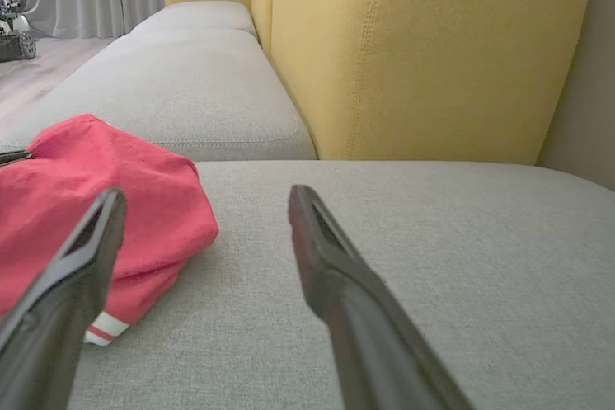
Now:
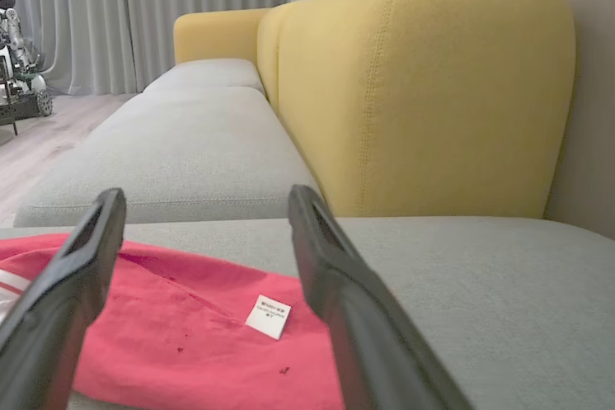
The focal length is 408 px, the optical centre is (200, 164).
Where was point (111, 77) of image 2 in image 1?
[98, 19]
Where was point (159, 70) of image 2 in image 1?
[148, 12]
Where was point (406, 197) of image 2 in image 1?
[397, 141]
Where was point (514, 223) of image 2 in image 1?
[507, 169]
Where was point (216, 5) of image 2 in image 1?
out of view
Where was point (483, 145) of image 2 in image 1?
[482, 88]
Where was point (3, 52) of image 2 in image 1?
out of view
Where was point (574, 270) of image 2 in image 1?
[568, 216]
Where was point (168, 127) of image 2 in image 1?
[153, 67]
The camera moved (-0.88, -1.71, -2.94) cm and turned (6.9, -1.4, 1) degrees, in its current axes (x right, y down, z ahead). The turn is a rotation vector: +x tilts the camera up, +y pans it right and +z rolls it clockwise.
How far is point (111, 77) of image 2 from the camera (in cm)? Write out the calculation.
Match in image 1: (98, 19)
Lens distortion: small
Corrected for the turn = (98, 19) rotated by (-6.9, 1.4, -1) degrees = (110, 75)
Disparity in y = 75 - 77 = -2 px, too small to triangulate
Depth ≈ 393.4 cm
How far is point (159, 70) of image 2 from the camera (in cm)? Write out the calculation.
Match in image 1: (148, 12)
Lens distortion: small
Corrected for the turn = (148, 12) rotated by (-6.9, 1.4, -1) degrees = (158, 67)
Disparity in y = 67 - 70 = -3 px, too small to triangulate
Depth ≈ 387.5 cm
